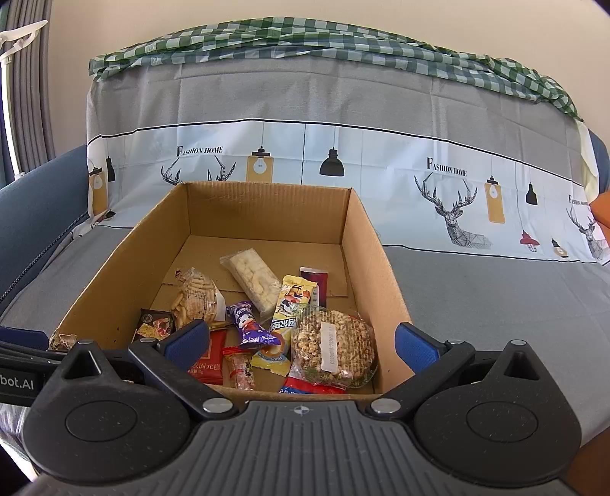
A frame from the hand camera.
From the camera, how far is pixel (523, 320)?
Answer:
37.0 cm
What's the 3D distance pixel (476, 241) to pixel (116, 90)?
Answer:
98.6 cm
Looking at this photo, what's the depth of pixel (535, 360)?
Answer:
6.4 cm
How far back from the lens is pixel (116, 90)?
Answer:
53.8 cm
